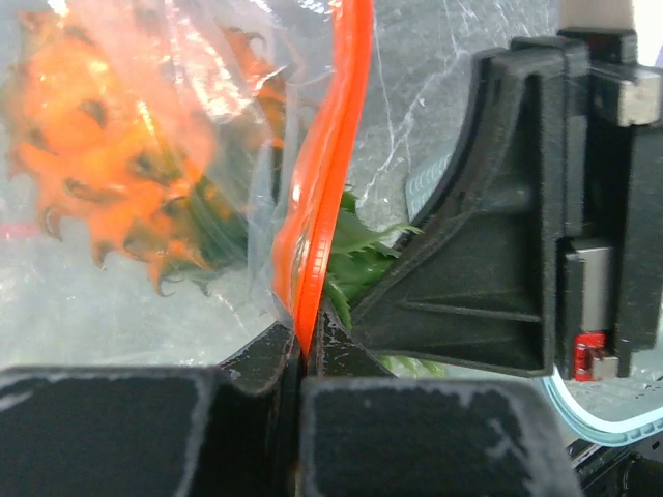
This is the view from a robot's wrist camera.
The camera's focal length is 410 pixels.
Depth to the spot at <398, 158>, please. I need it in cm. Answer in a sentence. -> Seen from the camera, the spot at <398, 158> lies at a depth of 46.5 cm.
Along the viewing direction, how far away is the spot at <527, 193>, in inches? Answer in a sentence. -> The camera sees the spot at <527, 193> at a depth of 4.3 in.
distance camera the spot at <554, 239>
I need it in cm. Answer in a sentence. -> The range from the camera to the spot at <554, 239> is 10.9 cm.
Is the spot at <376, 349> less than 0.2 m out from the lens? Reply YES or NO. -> YES.
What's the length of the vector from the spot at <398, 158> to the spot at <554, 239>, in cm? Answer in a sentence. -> The actual distance between the spot at <398, 158> and the spot at <554, 239> is close to 37.0 cm.
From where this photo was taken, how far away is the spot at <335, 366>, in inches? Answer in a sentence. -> Measured from the camera, the spot at <335, 366> is 3.3 in away.
